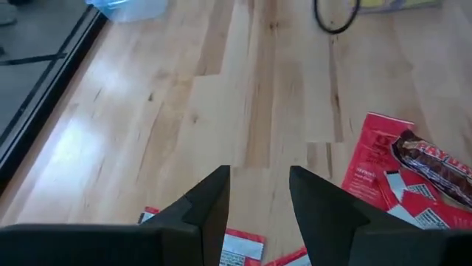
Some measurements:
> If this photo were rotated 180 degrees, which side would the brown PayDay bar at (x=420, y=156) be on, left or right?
left
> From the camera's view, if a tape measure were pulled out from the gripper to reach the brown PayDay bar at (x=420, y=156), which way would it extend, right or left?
right
